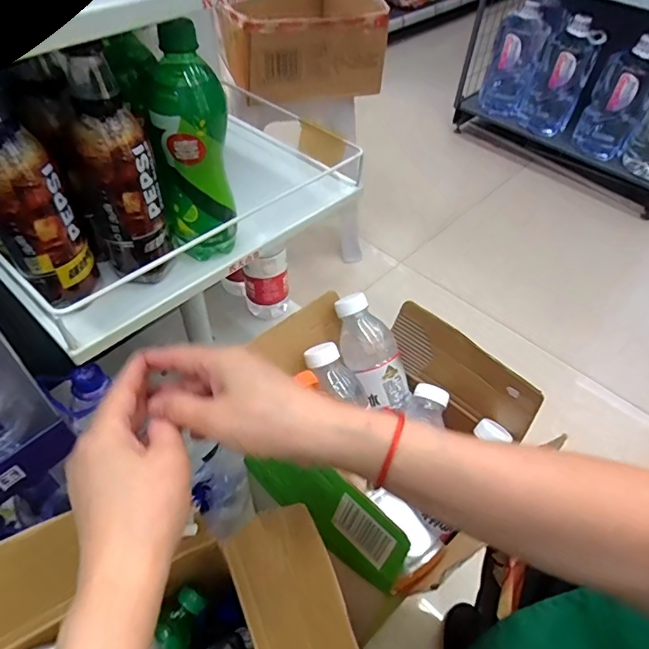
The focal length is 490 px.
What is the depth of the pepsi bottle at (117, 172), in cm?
43.6
